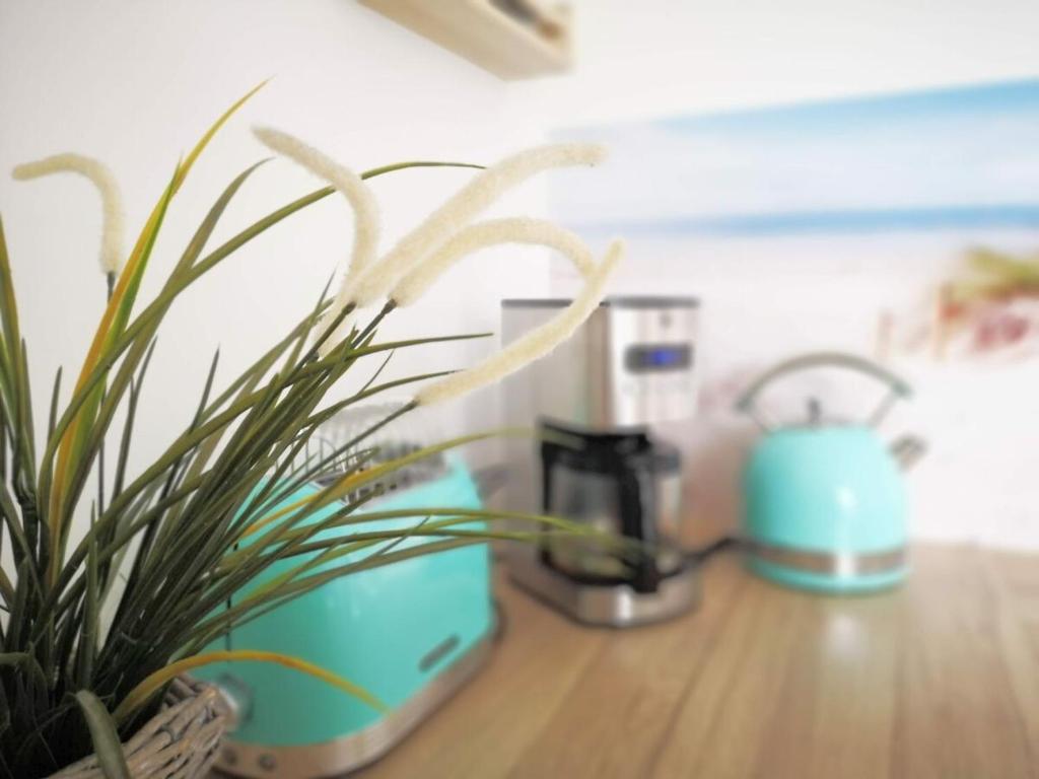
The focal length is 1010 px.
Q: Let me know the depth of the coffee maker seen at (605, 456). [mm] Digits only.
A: 1031
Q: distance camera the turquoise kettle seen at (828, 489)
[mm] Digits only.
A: 1090
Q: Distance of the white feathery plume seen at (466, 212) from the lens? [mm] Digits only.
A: 545
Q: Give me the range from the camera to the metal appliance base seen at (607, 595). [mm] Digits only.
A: 1014
